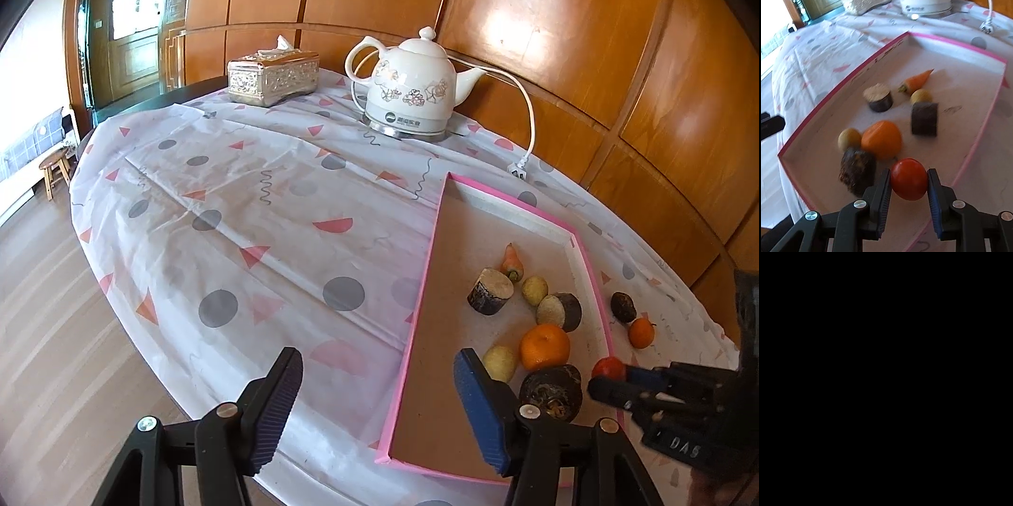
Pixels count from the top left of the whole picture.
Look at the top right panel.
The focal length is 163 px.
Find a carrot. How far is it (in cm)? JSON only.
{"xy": [916, 80], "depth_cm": 20.4}
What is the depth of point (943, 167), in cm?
15.8
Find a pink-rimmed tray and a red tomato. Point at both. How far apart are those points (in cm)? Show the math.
Pink-rimmed tray: pixel (951, 43), depth ≈ 23.2 cm
Red tomato: pixel (909, 178), depth ≈ 10.6 cm
Difference across the image ≈ 18.7 cm
Depth difference = 23.2 − 10.6 = 12.6 cm
Total distance = √(difference across the image² + depth difference²) = √(18.7² + 12.6²) = 22.5 cm
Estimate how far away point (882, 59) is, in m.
0.248
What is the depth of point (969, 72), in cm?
22.3
